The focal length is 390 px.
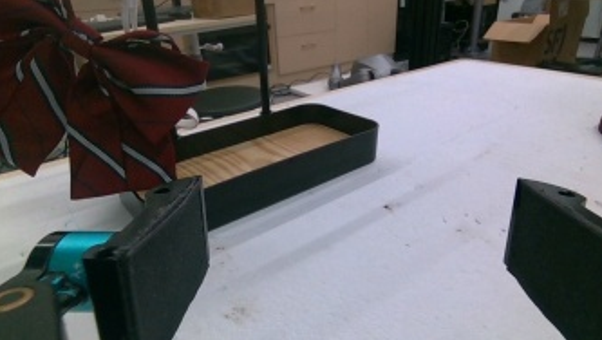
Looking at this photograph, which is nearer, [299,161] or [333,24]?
[299,161]

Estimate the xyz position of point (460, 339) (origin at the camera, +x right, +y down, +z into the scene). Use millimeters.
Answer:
(70, 75, 168)

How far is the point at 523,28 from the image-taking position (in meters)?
2.011

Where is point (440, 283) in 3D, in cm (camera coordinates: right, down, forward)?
(7.3, 5.9, 19.9)

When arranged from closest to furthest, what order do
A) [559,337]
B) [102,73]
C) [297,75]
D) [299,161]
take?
[559,337] < [102,73] < [299,161] < [297,75]

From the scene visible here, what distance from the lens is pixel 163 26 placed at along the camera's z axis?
4.732 feet

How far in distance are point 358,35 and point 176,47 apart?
10.670 feet

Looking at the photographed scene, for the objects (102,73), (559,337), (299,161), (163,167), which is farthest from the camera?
(299,161)

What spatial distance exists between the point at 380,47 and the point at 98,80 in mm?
3511

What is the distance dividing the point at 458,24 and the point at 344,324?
3774 millimetres

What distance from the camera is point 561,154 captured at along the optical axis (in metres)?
0.332

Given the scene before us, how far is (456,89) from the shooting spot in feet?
1.763

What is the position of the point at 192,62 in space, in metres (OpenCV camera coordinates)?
(-0.064, -0.063, 0.234)

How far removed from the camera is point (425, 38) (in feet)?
5.057

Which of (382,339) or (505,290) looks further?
(505,290)

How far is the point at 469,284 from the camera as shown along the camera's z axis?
0.197 m

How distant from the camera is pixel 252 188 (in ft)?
0.863

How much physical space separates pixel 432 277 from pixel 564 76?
537 mm

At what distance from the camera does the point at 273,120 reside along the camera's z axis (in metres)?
0.374

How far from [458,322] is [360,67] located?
2620mm

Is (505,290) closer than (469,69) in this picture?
Yes

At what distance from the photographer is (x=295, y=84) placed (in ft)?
9.851

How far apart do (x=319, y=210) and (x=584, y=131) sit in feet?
0.993
